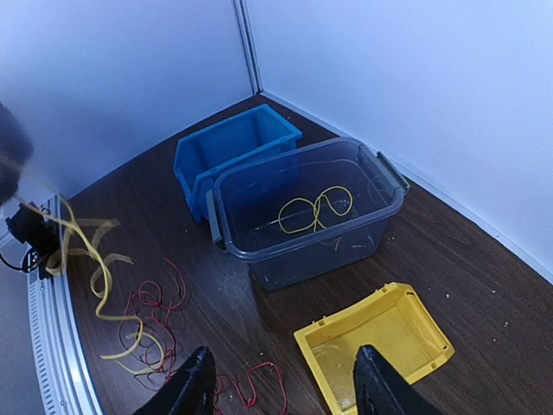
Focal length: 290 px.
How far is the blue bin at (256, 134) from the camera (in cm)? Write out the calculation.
Physical size ≈ 24.0 cm
Edge pixels: (182, 188), (276, 113)
Size in the image = √((276 − 182)² + (188 − 113)²) = 120 px
Depth = focal length × physical size / size in the image = 290 × 24.0 / 120 = 58.0 cm
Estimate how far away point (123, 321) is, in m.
0.427
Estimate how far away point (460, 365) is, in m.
0.314
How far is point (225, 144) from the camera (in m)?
0.619
